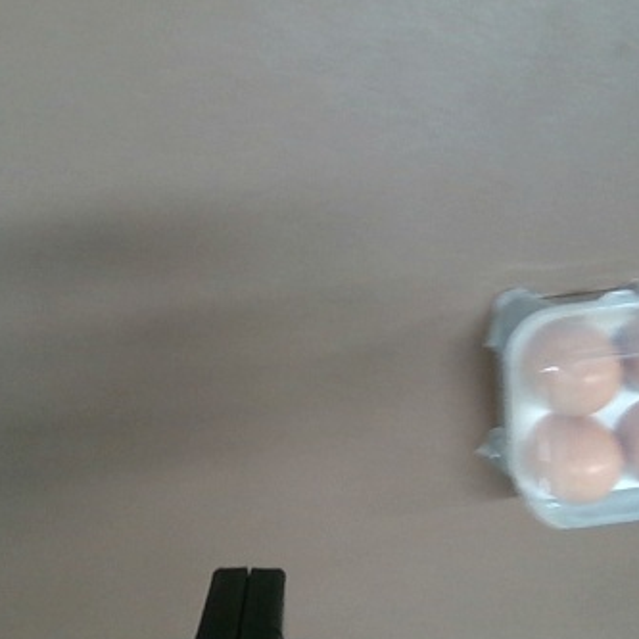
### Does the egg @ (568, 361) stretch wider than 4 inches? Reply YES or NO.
NO

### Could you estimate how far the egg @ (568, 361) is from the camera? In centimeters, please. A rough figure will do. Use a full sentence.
The egg @ (568, 361) appears at a camera distance of 33 centimeters.

